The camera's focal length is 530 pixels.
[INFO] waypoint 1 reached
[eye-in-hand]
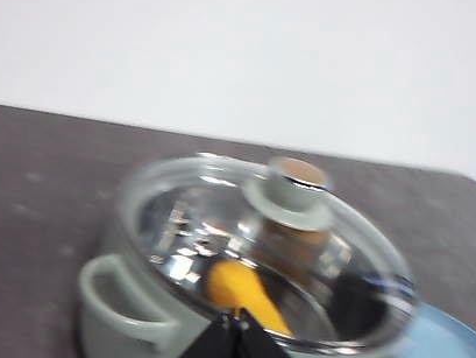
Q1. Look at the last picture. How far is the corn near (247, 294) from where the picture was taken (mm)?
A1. The corn near (247, 294) has a depth from the camera of 417 mm.

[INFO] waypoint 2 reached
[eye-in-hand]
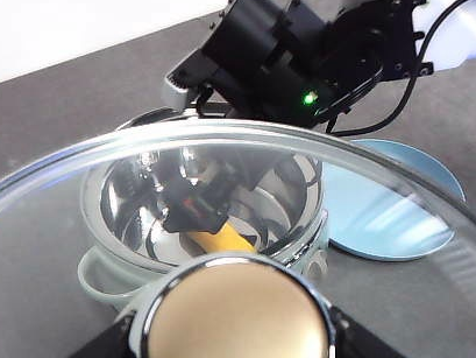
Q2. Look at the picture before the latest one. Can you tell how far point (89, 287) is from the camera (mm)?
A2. The distance from the camera to point (89, 287) is 309 mm.

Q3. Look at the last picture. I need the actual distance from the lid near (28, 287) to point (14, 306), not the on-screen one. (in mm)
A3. The straight-line distance between the lid near (28, 287) and point (14, 306) is 25 mm.

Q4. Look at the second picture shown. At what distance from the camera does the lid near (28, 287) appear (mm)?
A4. The depth at the lid near (28, 287) is 564 mm.

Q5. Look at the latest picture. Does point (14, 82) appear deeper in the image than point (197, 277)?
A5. yes

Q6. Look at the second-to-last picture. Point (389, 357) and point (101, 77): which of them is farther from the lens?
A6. Between point (389, 357) and point (101, 77), the more distant from the lens is point (101, 77).

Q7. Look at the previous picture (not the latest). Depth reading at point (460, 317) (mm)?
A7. The distance between the lens and point (460, 317) is 651 mm.

